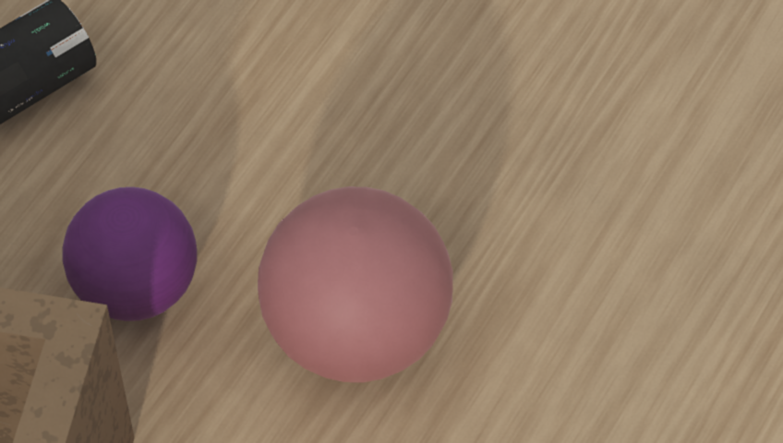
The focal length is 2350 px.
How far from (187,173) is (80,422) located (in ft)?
0.463

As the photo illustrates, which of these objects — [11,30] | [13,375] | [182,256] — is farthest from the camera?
[11,30]

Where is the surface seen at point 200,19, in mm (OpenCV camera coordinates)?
(-63, -66, 769)

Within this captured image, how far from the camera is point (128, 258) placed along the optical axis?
2.218 ft

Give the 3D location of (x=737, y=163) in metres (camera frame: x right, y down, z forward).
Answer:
(0.109, -0.018, 0.736)

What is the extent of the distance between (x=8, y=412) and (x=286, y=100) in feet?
0.497

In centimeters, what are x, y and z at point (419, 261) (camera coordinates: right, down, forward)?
(0.8, 1.1, 65.9)

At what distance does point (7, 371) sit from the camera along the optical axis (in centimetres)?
63.6

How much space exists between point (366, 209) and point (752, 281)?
129 mm

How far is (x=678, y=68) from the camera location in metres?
0.757

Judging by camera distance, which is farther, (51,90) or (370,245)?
(51,90)

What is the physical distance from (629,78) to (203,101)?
13.7 cm

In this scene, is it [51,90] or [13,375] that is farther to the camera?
[51,90]

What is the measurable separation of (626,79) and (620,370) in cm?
10.8

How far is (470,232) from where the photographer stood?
0.723 meters

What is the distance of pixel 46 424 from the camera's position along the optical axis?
602mm

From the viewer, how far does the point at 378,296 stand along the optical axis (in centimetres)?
65.2

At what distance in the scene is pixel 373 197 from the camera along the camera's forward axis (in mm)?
667

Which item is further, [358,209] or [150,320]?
[150,320]

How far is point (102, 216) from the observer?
68.0cm

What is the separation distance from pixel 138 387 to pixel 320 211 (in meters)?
0.082

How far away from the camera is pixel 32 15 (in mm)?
739

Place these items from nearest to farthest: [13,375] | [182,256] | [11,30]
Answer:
1. [13,375]
2. [182,256]
3. [11,30]
